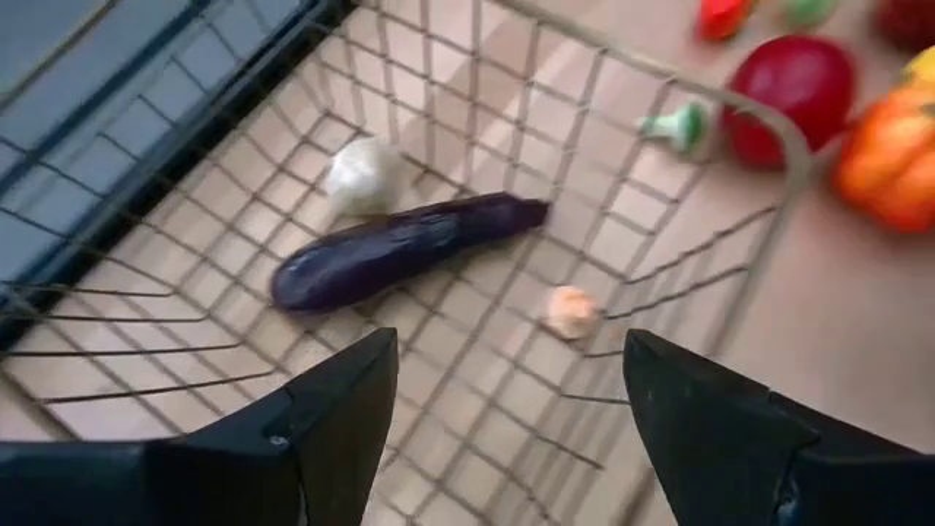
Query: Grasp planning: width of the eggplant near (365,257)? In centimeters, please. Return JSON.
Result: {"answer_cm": 3.4}
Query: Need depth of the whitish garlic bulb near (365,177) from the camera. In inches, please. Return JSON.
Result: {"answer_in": 10.4}
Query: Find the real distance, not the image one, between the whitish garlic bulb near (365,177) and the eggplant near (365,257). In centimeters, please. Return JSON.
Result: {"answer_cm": 4.8}
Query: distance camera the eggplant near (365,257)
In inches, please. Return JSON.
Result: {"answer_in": 9.8}
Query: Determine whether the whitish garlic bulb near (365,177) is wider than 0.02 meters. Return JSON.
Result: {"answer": true}
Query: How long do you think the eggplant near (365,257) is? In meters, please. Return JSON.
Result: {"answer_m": 0.161}
